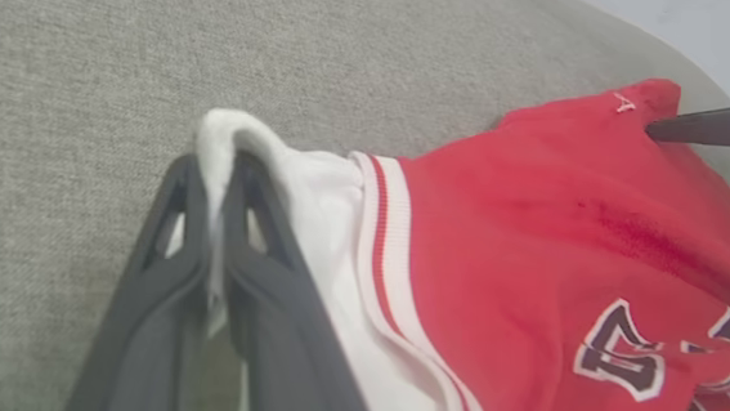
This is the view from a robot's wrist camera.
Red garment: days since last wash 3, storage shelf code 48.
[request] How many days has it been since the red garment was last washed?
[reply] 3 days
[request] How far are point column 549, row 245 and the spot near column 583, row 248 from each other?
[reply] Straight line: 2.6 cm.
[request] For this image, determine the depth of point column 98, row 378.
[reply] Approximately 6.3 cm.
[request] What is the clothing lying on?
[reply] A grey fabric surface
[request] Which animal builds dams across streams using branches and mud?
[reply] The beaver builds dams from branches and mud.
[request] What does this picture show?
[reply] A dark gripper pinches white cloth beside a red garment with white trim and dark lettering, on a grey fabric surface, while another dark tool tip touches the red fabric at the right.
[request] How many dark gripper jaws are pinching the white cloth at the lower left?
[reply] Two
